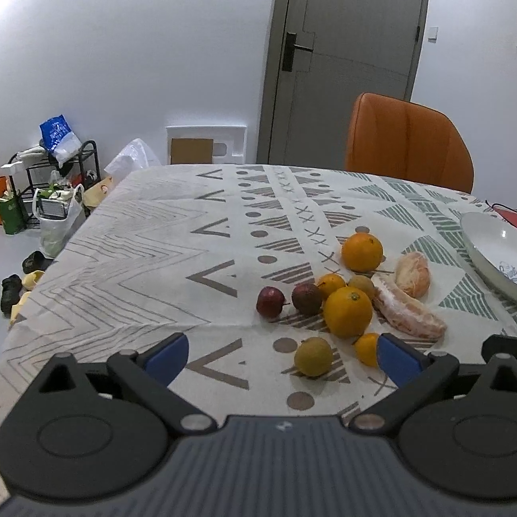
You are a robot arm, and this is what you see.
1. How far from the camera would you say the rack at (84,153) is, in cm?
132.9 cm.
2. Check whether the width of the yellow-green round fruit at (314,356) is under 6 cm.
Yes.
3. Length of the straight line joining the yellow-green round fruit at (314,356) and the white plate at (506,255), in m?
0.369 m.
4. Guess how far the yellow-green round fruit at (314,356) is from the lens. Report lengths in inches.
7.3 in.
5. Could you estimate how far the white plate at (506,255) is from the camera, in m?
0.356 m.
